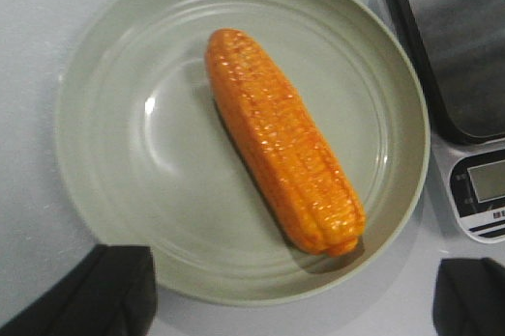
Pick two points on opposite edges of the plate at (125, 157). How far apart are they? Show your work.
Physical size ≈ 19.4 cm
Edges: (96, 23), (390, 239)
Apparent size = √((390 − 96)² + (239 − 23)²) = 365 px
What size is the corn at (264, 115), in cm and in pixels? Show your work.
Physical size ≈ 13.6 cm
Edges: (217, 30), (343, 255)
Apparent size = √((343 − 217)² + (255 − 30)²) = 258 px
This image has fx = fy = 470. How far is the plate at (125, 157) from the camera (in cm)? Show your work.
Distance from the camera = focal length × physical size ÷ apparent size = 470 × 19.4 ÷ 365 = 25.0 cm
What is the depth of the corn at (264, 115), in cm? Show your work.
Distance from the camera = focal length × physical size ÷ apparent size = 470 × 13.6 ÷ 258 = 24.8 cm
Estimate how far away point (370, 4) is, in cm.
33.0
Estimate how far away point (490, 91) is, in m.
0.282
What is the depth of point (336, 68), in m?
0.300
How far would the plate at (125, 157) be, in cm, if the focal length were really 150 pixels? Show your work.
Distance from the camera = focal length × physical size ÷ apparent size = 150 × 19.4 ÷ 365 = 8.0 cm
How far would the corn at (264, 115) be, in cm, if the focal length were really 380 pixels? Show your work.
Distance from the camera = focal length × physical size ÷ apparent size = 380 × 13.6 ÷ 258 = 20.0 cm
